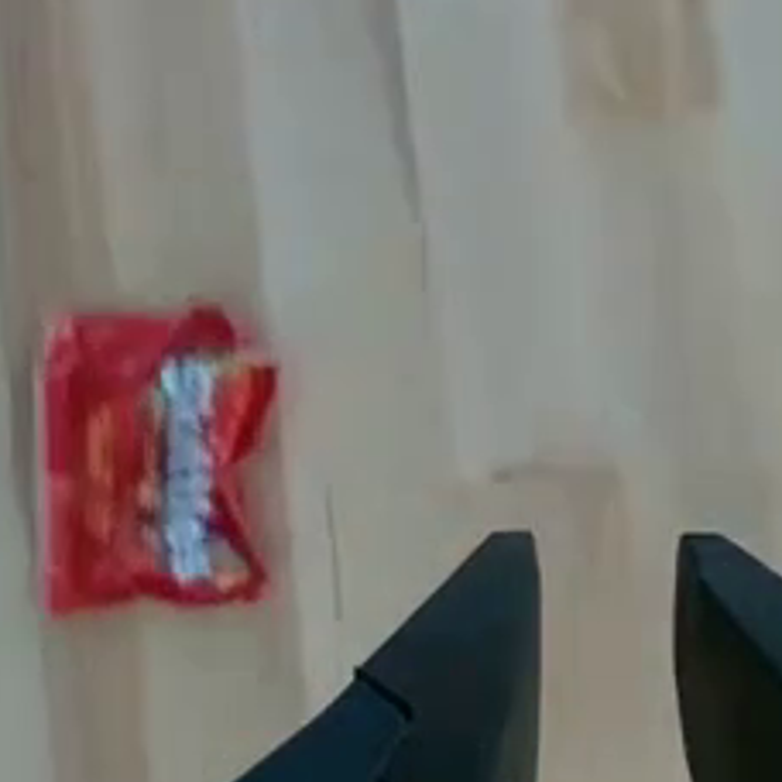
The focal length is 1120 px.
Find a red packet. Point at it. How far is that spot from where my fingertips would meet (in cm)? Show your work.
Where the fingertips would meet: pixel (636, 598), depth: about 10.9 cm
Red packet: pixel (156, 382), depth: about 29.6 cm
Ahead = object depth - fingertip depth = 29.6 - 10.9 = 18.7 cm
Right of the fingertips: about -10.9 cm
Down from the fingertips: about -2.5 cm
Distance = sqrt(ahead^2 + right^2 + down^2) = sqrt(18.7^2 + (-10.9)^2 + (-2.5)^2) = 21.8 cm
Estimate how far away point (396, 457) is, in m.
0.300
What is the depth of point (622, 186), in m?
0.304
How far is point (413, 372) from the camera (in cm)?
30.2
